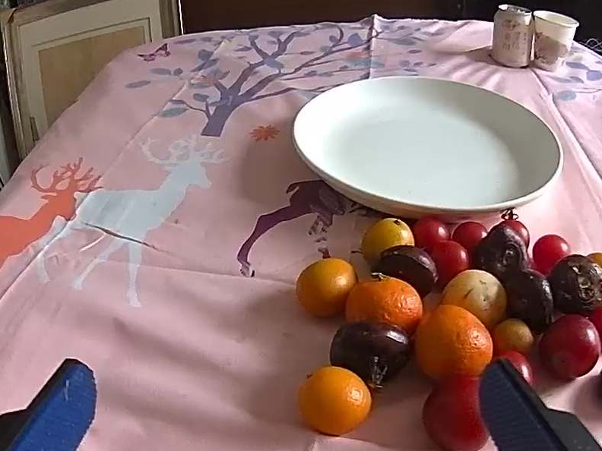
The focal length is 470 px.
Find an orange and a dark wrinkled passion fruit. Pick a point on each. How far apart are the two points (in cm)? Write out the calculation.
Orange: at (332, 400), depth ≈ 22.3 cm
Dark wrinkled passion fruit: at (366, 349), depth ≈ 24.0 cm
Difference across the image ≈ 2.9 cm
Depth difference = 24.0 − 22.3 = 1.7 cm
Straight-line distance = √(difference across the image² + depth difference²) = √(2.9² + 1.7²) = 3.4 cm
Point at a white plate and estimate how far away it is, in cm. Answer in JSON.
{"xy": [408, 146], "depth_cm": 45.1}
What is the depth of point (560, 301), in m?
0.250
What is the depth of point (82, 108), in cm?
60.3
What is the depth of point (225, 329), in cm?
30.0
